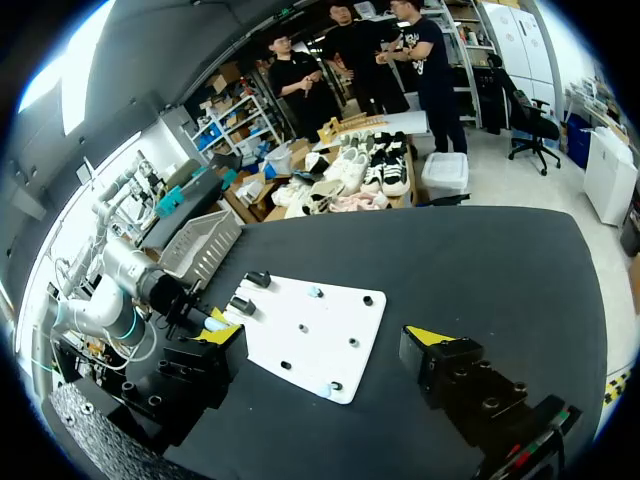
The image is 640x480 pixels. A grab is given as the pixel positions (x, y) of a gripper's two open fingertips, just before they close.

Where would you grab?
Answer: [[242, 318], [252, 299]]

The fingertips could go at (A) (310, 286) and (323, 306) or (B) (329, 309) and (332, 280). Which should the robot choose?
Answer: A

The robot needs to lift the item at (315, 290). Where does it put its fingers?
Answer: [[308, 303], [327, 287]]

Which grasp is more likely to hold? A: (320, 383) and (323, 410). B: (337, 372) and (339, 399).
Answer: B

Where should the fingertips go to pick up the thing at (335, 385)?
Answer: [[336, 374], [337, 398]]

